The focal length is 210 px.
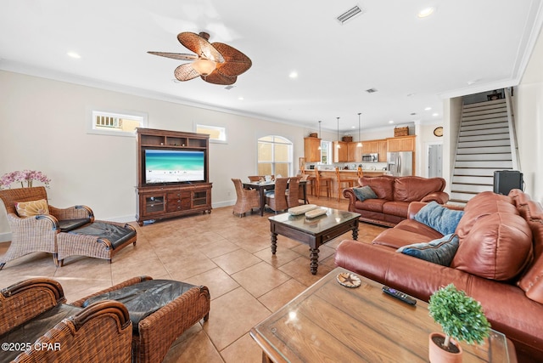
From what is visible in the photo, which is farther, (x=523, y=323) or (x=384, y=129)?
(x=384, y=129)

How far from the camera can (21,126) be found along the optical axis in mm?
3436

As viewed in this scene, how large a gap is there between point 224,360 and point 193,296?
0.43m

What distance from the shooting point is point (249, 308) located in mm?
1793

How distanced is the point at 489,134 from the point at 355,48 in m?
5.65

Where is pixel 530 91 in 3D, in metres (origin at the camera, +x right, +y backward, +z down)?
(3.95, -3.17, -1.37)

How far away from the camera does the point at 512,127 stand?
493 cm

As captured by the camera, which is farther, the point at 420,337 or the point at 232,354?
the point at 232,354

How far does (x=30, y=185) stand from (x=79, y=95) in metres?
1.79

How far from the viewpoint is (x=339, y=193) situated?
6.86m

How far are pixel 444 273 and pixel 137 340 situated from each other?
168 cm

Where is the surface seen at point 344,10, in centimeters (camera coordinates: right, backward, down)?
(77, -222, -182)

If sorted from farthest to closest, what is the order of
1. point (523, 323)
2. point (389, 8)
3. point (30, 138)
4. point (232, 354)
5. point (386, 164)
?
1. point (386, 164)
2. point (30, 138)
3. point (389, 8)
4. point (232, 354)
5. point (523, 323)

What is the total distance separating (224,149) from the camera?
592cm

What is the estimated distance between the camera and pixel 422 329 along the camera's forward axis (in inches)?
34.9

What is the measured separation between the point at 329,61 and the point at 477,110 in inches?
242

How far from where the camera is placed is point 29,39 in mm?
2703

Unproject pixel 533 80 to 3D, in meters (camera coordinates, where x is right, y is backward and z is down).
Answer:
(3.78, -3.00, -1.46)

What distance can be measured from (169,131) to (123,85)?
119 cm

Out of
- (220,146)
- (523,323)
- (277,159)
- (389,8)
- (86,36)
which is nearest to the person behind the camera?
(523,323)

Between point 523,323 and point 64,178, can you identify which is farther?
point 64,178

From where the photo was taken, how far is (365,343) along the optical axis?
837mm

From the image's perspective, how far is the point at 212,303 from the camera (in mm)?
1864
